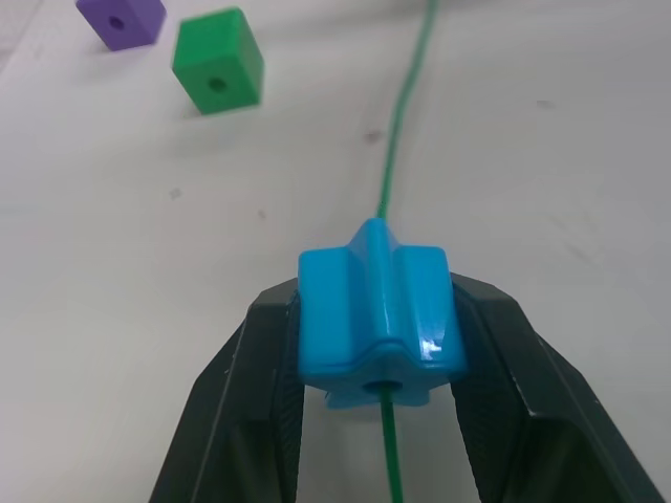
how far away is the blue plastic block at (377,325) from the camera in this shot About 7.1 cm.
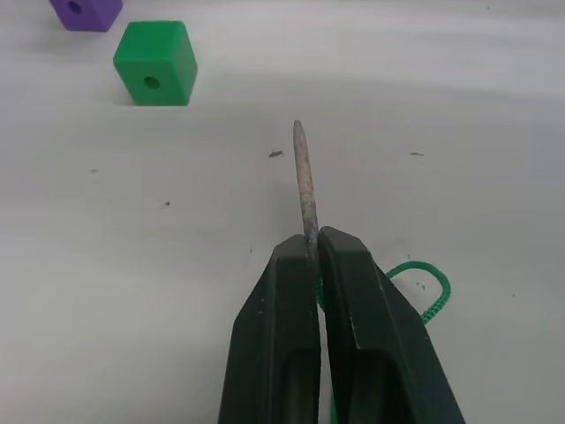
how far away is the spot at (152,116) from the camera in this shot About 17.4 cm.
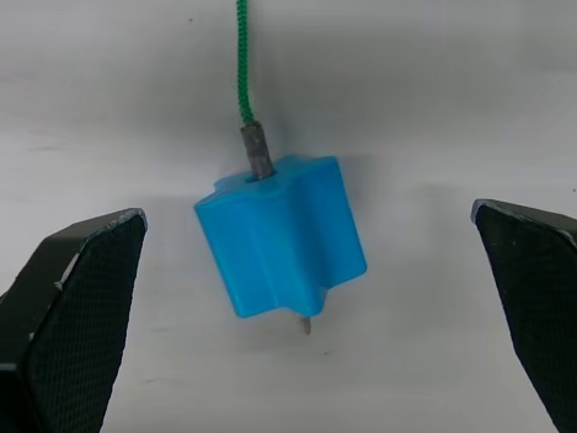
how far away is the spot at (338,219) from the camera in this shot About 10.5 cm.
